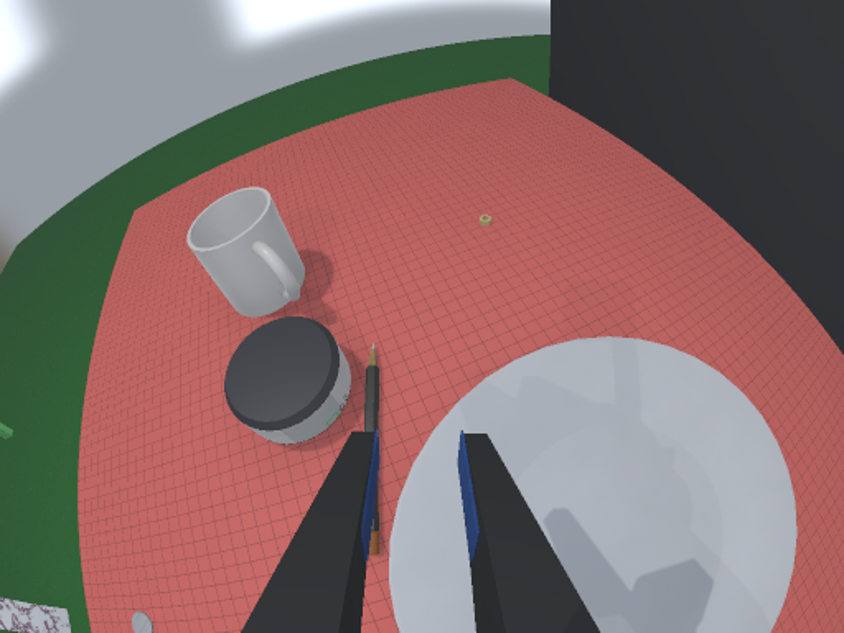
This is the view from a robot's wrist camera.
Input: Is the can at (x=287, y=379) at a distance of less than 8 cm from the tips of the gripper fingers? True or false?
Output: False.
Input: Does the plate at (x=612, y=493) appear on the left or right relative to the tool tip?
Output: right
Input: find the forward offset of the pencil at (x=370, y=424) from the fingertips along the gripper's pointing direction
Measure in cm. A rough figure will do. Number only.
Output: 10
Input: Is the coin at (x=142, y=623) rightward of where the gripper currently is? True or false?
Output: False.
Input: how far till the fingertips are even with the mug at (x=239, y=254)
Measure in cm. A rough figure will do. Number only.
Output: 16
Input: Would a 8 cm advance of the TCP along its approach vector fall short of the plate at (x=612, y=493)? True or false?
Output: False.
